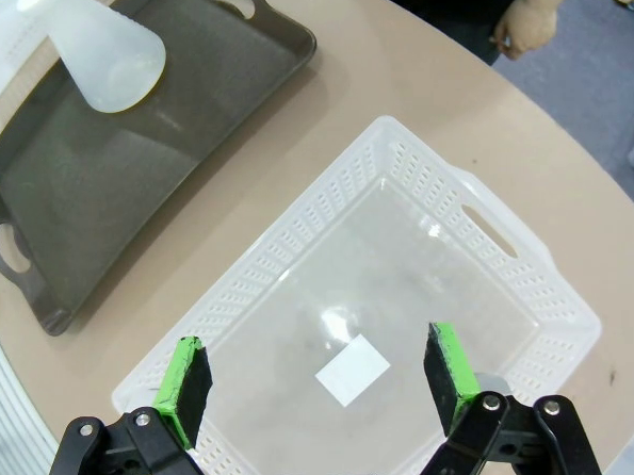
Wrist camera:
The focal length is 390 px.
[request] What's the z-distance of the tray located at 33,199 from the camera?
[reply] 37.0 centimeters
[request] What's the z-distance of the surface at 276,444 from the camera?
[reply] 29.3 centimeters
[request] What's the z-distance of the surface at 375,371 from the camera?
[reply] 29.4 centimeters
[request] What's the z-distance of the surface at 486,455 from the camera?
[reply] 7.0 centimeters
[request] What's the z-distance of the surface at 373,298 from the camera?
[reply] 30.4 centimeters
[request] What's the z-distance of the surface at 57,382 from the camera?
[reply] 33.2 centimeters
